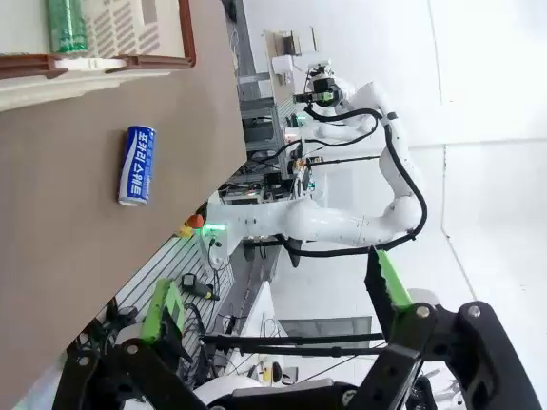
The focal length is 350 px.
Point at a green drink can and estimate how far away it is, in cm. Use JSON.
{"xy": [67, 10], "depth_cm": 37.9}
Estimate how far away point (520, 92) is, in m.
3.389
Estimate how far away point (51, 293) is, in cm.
39.7
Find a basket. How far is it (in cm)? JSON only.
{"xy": [91, 62], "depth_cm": 23.8}
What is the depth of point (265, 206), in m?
1.142
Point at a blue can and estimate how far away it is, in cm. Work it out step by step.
Location: (136, 165)
Opposite edges: (132, 205), (142, 125)
Size in pixels = √((142 − 132)² + (205 − 125)²) = 81 px
Physical size ≈ 13.9 cm
Distance = focal length × physical size ÷ size in pixels = 350 × 13.9 ÷ 81 = 60.1 cm
